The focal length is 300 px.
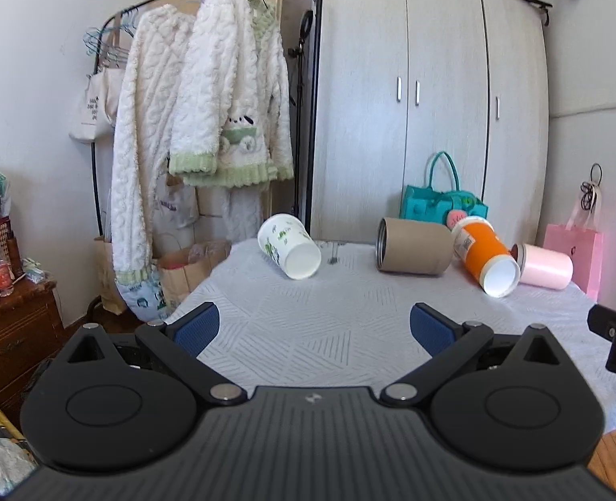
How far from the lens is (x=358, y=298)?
0.35 metres

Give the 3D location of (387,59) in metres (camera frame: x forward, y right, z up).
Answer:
(0.921, 0.296, 0.708)

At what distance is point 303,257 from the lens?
38.0cm

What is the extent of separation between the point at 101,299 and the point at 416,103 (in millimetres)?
1603

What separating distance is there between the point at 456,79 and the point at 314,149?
2.112 feet

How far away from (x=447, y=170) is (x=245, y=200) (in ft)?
2.58

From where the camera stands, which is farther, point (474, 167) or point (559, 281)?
point (474, 167)

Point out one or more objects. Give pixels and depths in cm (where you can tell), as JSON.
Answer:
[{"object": "wooden cabinet", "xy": [20, 332]}, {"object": "tan cup", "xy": [414, 246], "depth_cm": 38.9}, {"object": "white patterned cloth", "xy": [308, 328], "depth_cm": 28.4}, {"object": "orange paper cup", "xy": [486, 258], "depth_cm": 35.6}, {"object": "teal bag", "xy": [444, 200], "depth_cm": 88.2}, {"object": "pink cup", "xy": [545, 265], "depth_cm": 35.8}]

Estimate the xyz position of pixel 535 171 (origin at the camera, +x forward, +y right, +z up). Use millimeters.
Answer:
(1001, 1003, 333)

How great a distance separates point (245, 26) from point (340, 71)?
0.42 metres

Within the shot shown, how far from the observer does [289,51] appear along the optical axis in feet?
3.86

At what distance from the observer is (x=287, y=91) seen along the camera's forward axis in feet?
3.10

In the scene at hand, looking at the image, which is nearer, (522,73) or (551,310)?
(551,310)

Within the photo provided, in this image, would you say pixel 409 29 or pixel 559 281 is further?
pixel 409 29

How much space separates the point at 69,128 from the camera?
894 mm

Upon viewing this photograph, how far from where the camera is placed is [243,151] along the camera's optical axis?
77.1cm

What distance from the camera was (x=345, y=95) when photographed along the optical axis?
984mm

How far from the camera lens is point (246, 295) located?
0.34 metres
